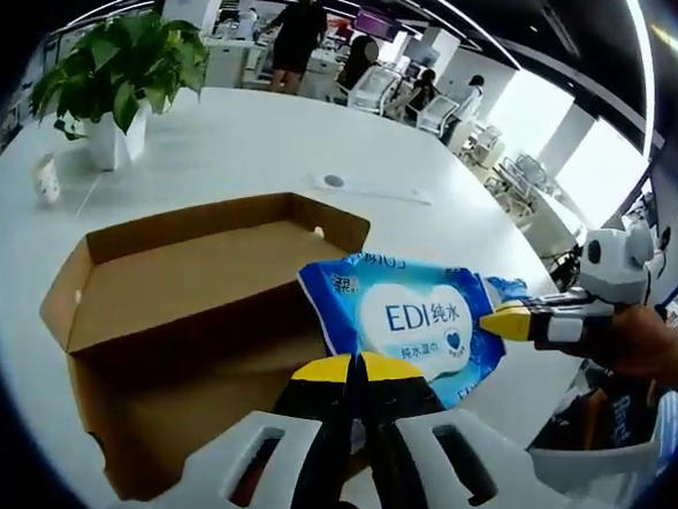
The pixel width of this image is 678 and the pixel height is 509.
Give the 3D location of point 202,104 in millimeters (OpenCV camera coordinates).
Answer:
(-436, -453, 555)

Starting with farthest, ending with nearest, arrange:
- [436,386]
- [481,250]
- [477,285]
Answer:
[481,250], [477,285], [436,386]

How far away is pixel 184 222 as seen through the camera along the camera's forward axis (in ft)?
0.827

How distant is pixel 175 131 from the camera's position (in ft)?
1.399

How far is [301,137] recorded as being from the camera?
1.848 ft

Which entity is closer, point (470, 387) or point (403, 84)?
point (470, 387)

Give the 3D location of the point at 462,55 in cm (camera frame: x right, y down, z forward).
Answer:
(298.5, -502.1, 397.2)

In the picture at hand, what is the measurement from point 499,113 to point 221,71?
16.774 feet

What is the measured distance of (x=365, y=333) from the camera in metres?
0.129

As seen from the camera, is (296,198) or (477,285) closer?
(477,285)

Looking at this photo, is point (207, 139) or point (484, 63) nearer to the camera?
point (207, 139)

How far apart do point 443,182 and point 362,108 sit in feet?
6.811

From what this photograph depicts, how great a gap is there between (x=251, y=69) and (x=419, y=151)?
9.216 feet

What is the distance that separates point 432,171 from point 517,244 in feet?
1.216

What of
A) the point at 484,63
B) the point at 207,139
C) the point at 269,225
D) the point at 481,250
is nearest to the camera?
the point at 269,225

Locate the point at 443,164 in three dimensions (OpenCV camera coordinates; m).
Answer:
(0.390, -0.341, 0.808)

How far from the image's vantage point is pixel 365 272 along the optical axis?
15.3 cm

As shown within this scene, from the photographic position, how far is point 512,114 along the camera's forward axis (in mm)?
3407

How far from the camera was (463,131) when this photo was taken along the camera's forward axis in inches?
129.20

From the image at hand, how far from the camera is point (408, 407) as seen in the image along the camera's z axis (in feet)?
0.213

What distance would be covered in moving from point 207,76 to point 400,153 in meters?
2.814

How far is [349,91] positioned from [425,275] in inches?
99.90

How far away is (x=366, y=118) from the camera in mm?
858
